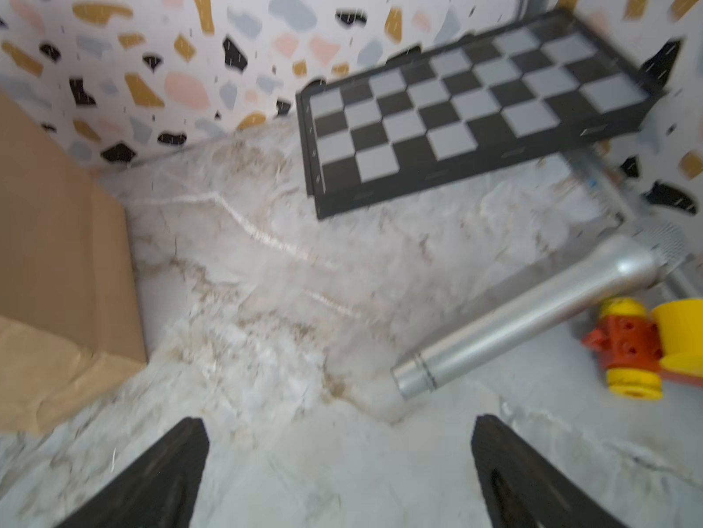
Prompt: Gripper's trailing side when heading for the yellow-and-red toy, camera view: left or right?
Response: Left

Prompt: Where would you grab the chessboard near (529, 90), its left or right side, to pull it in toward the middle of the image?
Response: Left

